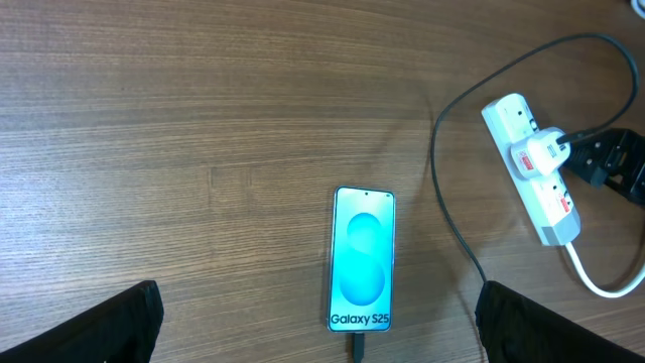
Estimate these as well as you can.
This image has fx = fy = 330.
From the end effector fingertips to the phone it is 25cm.
